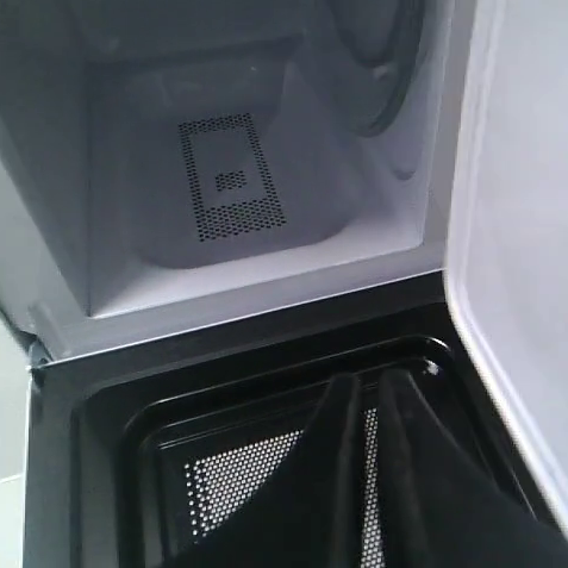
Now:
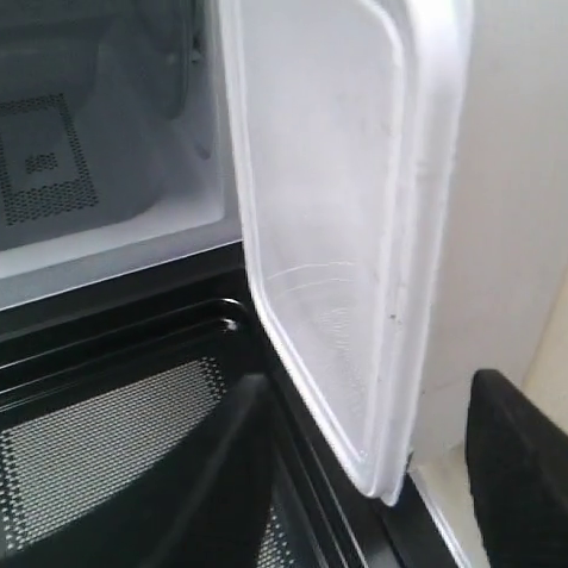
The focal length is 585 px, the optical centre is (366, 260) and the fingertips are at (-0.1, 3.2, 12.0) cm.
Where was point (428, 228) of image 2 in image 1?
out of view
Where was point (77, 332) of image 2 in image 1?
[271, 360]
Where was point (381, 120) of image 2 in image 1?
out of view
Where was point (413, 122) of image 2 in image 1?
out of view
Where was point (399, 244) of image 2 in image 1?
out of view
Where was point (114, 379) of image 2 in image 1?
[307, 416]
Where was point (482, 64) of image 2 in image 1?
out of view
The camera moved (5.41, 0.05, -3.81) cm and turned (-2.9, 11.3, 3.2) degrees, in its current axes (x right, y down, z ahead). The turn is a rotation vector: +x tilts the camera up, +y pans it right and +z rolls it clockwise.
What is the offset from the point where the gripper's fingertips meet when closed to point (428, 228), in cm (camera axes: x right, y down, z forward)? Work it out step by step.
Match in image 1: out of view, so can't triangulate
Estimated depth ≈ 13.5 cm
Right of the camera = (x - centre x) × depth / focal length = (428 - 366) × 13.5 / 585 = 1.4 cm
Down from the camera = (y - centre y) × depth / focal length = (228 - 260) × 13.5 / 585 = -0.7 cm
Offset = (right, down, depth) - fingertips = (1.4, -0.7, 13.5) - (-0.1, 3.2, 12.0) = (1.5, -3.9, 1.5) cm
Between the fingers? no
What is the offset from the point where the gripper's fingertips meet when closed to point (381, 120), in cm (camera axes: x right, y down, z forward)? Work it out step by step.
Match in image 1: out of view, so can't triangulate
Estimated depth ≈ 13.9 cm
Right of the camera = (x - centre x) × depth / focal length = (381 - 366) × 13.9 / 585 = 0.4 cm
Down from the camera = (y - centre y) × depth / focal length = (120 - 260) × 13.9 / 585 = -3.3 cm
Offset = (right, down, depth) - fingertips = (0.4, -3.3, 13.9) - (-0.1, 3.2, 12.0) = (0.5, -6.5, 1.9) cm
Between the fingers? no
